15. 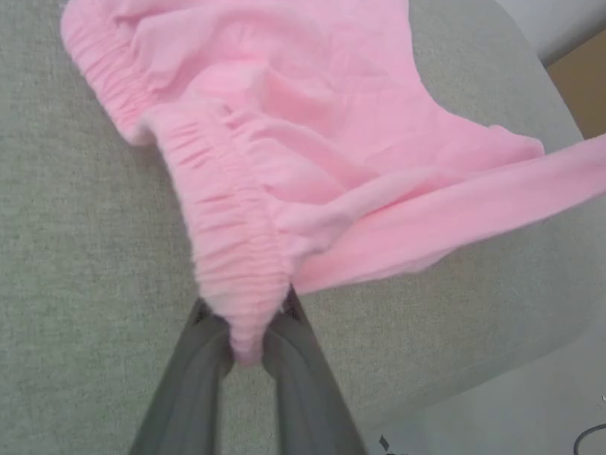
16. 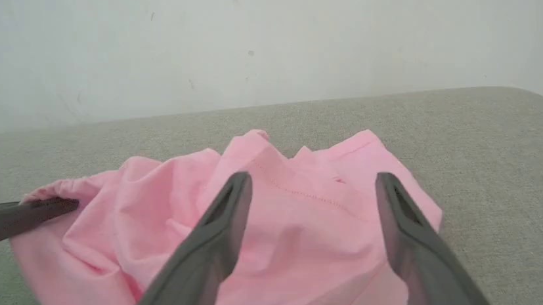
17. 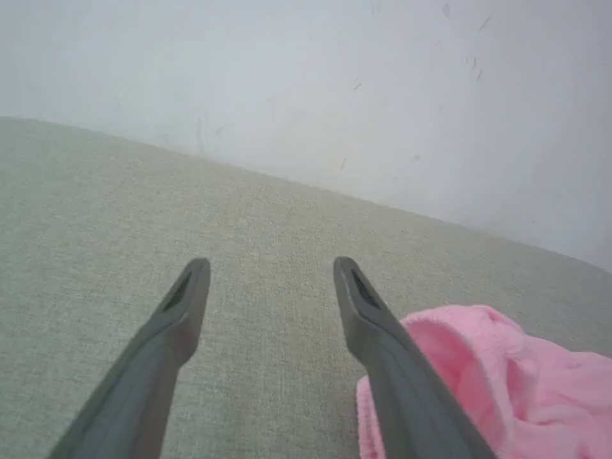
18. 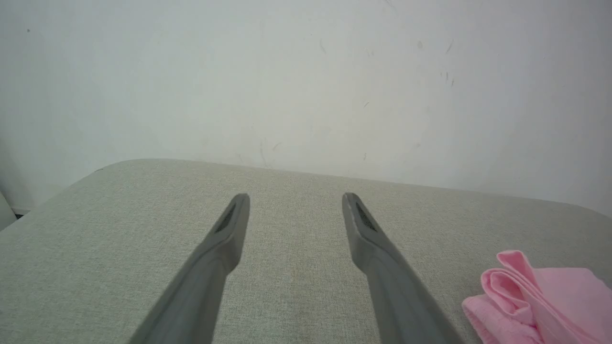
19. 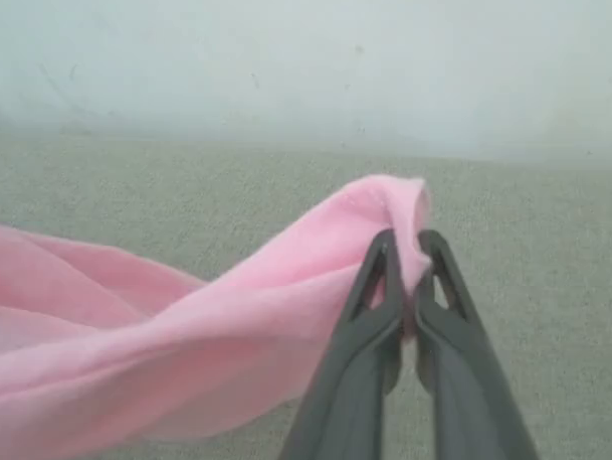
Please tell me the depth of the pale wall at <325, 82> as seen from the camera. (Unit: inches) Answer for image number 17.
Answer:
roughly 19.7 in
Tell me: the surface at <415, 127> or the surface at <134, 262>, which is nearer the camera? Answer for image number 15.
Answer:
the surface at <134, 262>
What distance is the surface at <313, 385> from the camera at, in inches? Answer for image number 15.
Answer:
roughly 2.6 in
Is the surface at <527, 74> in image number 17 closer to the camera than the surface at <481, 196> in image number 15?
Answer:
no
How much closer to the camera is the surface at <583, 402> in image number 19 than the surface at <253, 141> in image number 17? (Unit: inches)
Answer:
10.9 in
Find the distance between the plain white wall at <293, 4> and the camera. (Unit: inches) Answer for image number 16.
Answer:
roughly 20.8 in
